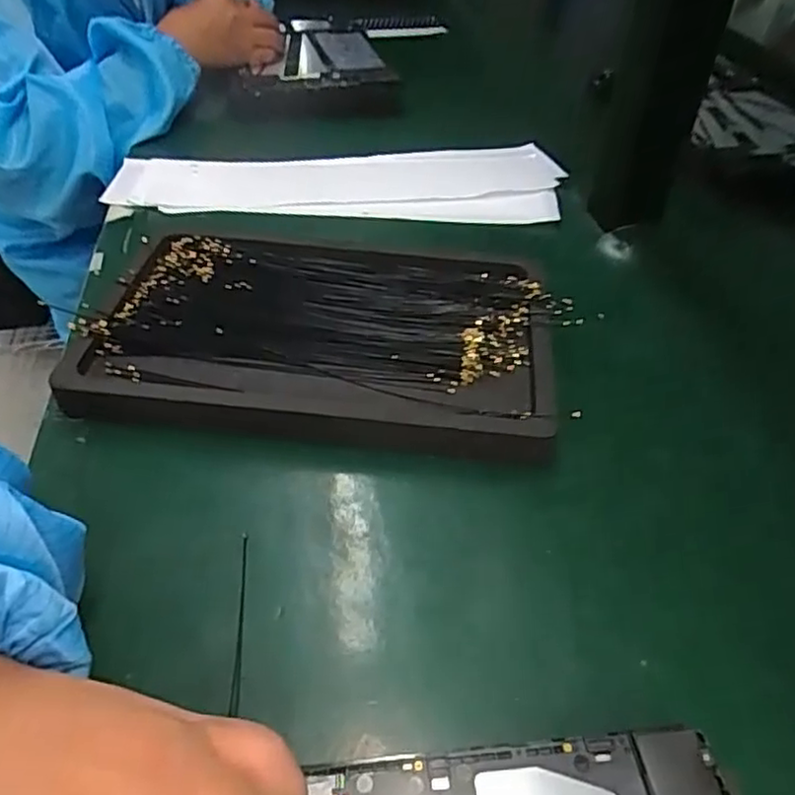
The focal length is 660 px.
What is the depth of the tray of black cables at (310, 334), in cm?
37.0
